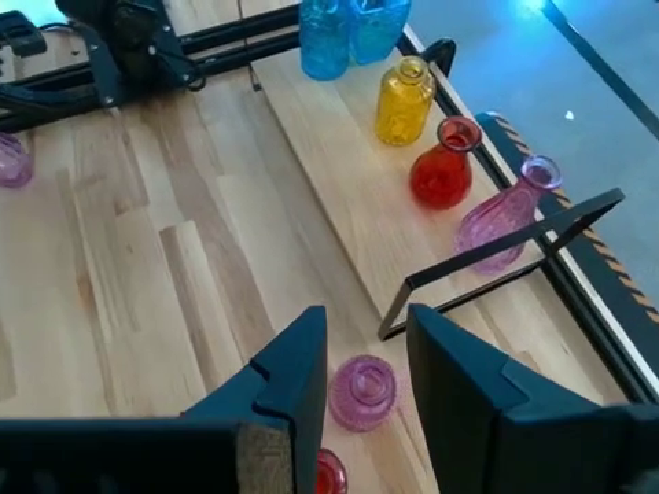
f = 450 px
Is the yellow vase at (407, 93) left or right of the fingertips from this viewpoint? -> Right.
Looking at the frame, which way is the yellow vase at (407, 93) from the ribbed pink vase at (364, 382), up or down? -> Up.
